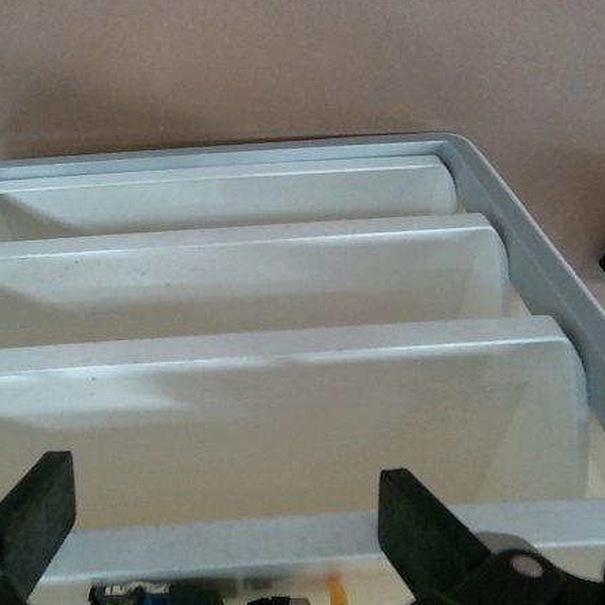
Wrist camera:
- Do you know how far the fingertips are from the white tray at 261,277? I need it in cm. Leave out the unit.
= 10.4
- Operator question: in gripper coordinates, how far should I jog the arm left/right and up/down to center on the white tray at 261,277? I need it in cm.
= 0.9 to the right, 5.7 up
